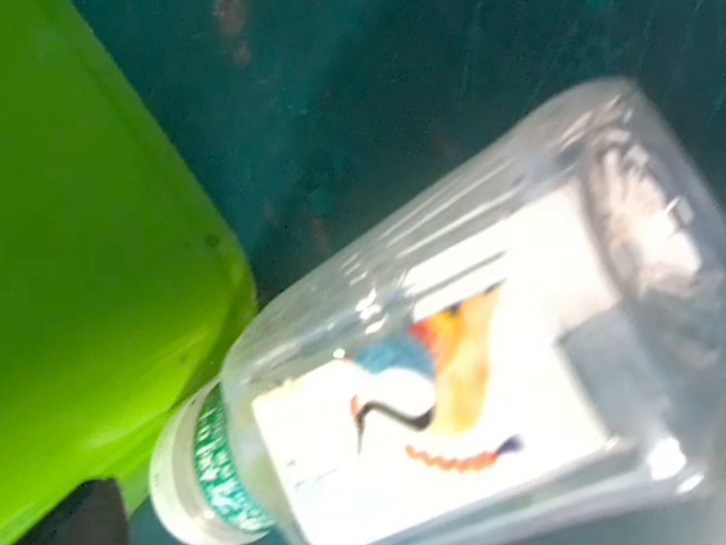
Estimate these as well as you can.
what depth is point (122, 296) at
192 mm
Of point (324, 28) and point (448, 357), which is a longer way from the camera?
point (324, 28)
What is the Euclidean distance between point (76, 295) and point (122, 296)?
12 mm
Let me know how far beyond point (353, 524) point (35, 220) sits along the viewing direction.
37 mm
